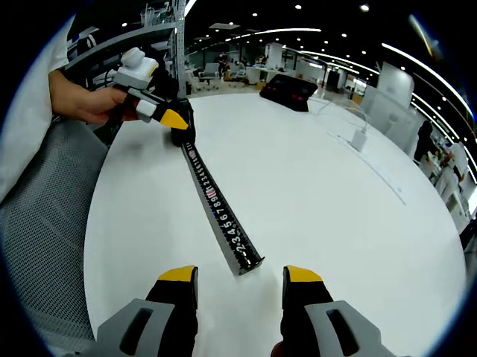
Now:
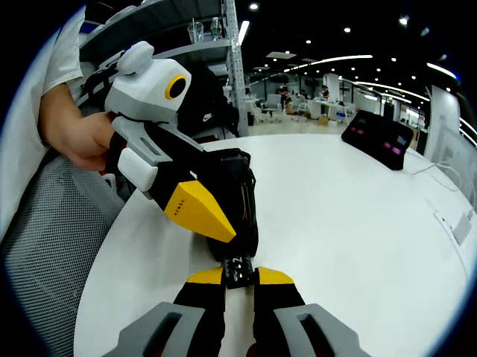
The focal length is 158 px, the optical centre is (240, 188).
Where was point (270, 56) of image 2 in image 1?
[213, 27]
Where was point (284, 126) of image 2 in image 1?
[221, 92]
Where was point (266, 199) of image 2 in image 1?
[200, 127]
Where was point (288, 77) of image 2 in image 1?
[229, 46]
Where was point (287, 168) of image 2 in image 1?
[214, 113]
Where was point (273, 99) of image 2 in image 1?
[211, 67]
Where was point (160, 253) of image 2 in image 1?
[145, 158]
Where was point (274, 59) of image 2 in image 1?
[216, 30]
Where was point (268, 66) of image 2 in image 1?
[209, 36]
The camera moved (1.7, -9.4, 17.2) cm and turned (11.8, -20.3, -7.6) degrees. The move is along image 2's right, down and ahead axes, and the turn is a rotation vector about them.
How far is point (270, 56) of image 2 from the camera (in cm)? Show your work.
In image 1: (213, 27)
Lens distortion: too large to triangulate
Depth ≈ 394.1 cm
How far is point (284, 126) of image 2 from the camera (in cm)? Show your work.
In image 1: (221, 92)
Lens distortion: too large to triangulate
Depth ≈ 346.8 cm
